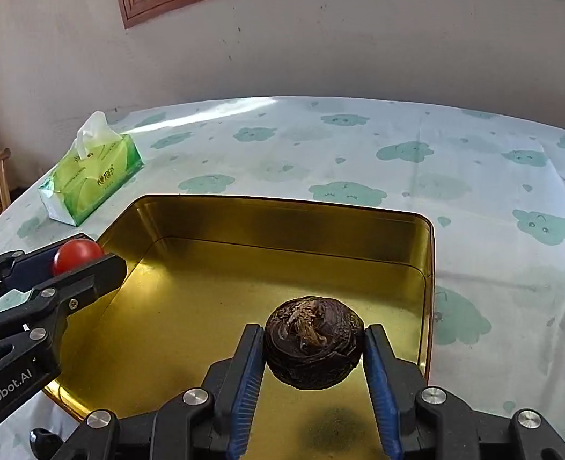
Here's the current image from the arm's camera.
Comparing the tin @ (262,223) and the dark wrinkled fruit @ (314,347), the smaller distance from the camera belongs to the dark wrinkled fruit.
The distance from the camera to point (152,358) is 20.2 cm.
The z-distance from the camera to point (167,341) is 21.0 cm.
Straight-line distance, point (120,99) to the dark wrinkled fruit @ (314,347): 106.9 cm.
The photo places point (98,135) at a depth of 36.2 cm.
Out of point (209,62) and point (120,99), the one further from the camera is point (120,99).
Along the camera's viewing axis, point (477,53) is 43.0 cm out.
